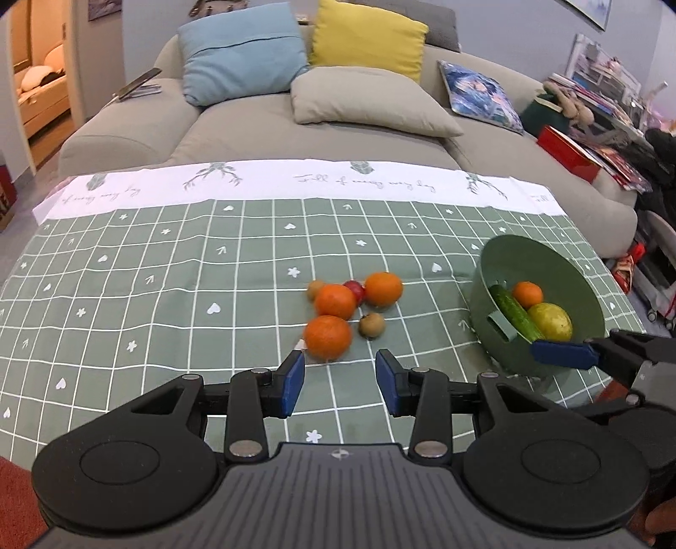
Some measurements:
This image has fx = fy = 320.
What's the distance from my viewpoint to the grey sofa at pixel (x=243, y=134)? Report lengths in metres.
0.666
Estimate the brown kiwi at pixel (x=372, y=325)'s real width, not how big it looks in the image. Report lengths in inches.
1.2
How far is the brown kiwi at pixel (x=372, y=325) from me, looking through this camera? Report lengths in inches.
12.7
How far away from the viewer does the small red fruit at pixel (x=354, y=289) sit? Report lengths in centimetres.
35.1
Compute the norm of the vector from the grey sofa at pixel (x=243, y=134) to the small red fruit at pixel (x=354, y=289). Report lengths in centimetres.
53.9
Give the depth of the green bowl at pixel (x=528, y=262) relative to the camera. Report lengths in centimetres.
38.3
